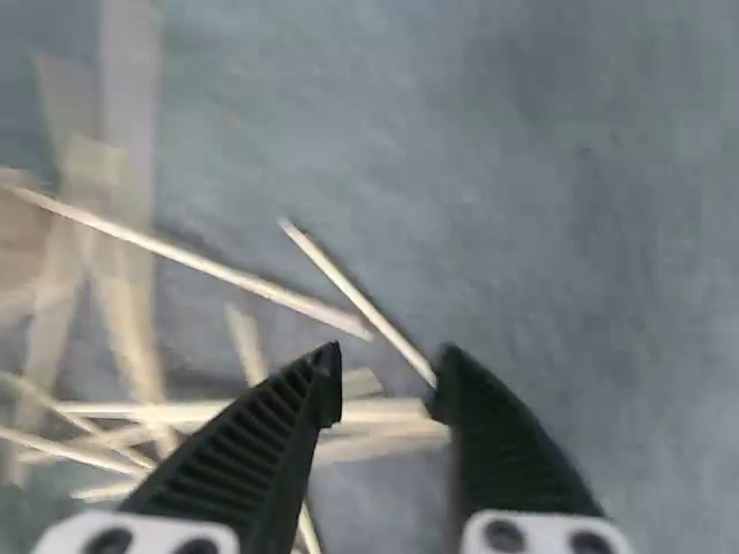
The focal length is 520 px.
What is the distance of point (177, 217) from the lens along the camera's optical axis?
278mm

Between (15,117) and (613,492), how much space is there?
1.234 feet

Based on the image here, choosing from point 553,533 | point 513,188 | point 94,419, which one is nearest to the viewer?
point 553,533

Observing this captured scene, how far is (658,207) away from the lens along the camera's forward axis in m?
0.25

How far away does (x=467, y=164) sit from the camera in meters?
0.26

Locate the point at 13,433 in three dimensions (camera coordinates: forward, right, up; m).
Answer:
(0.295, -0.209, -0.089)

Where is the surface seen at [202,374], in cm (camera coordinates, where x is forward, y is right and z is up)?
(28.3, -9.6, -5.3)

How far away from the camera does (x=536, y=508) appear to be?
3.22 inches

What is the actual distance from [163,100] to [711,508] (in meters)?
0.35

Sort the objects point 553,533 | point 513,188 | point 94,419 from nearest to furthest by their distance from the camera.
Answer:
point 553,533
point 513,188
point 94,419

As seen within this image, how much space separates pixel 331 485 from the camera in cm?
28.2

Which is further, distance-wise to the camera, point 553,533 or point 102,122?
point 102,122

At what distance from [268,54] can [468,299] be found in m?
0.16

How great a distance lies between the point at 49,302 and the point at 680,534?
35.5 cm

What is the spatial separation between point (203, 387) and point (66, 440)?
8.6cm

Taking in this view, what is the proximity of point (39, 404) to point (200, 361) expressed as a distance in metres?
0.10

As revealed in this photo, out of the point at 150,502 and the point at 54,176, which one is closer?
the point at 150,502

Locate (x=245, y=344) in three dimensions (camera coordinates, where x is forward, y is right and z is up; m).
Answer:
(0.279, -0.072, -0.036)

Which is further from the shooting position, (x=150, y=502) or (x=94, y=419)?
(x=94, y=419)

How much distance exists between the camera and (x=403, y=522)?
280 mm

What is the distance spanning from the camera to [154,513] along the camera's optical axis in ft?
0.26

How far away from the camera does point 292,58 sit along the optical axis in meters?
0.27

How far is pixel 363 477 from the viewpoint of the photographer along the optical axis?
28.0cm
